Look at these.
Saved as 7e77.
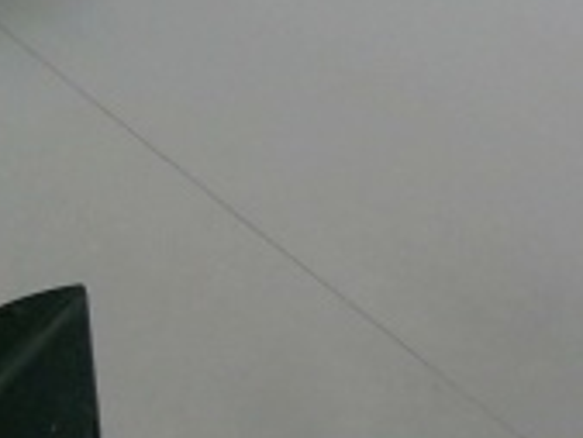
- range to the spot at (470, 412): 19 cm
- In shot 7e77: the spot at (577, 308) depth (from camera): 21 cm
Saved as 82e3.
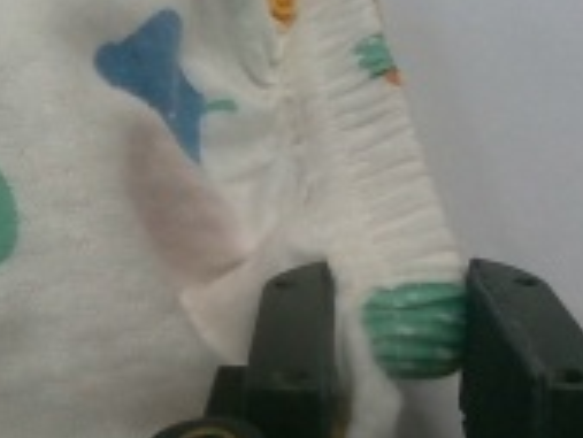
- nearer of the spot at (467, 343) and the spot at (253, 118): The spot at (467, 343)
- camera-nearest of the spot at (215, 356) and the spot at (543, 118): The spot at (215, 356)
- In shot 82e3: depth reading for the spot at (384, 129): 12 cm
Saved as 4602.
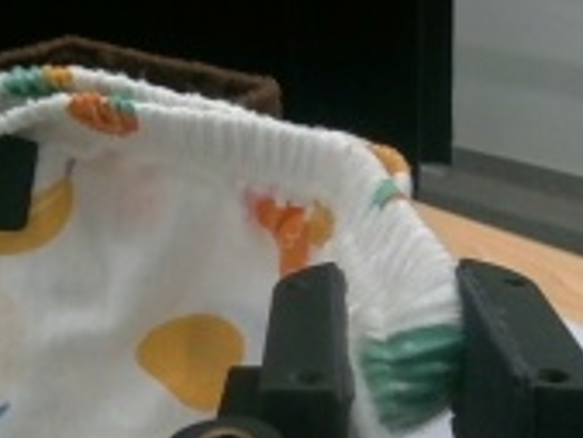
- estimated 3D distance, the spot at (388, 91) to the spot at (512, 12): 43 cm
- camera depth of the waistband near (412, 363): 10 cm
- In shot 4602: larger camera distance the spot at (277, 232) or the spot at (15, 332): The spot at (15, 332)
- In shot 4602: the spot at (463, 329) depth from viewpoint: 10 cm
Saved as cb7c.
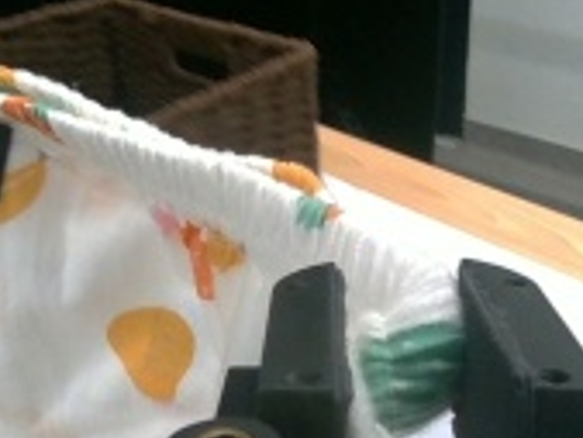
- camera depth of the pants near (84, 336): 19 cm
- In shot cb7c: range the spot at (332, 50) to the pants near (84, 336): 157 cm
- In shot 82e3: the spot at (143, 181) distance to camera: 10 cm
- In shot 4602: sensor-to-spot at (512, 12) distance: 179 cm
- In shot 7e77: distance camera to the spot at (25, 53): 34 cm
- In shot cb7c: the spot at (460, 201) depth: 60 cm
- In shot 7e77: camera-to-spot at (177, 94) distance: 30 cm
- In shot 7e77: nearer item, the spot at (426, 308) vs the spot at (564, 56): The spot at (426, 308)
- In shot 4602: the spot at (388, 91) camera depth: 160 cm
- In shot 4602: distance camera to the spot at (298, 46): 164 cm
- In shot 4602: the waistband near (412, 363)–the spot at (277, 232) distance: 7 cm
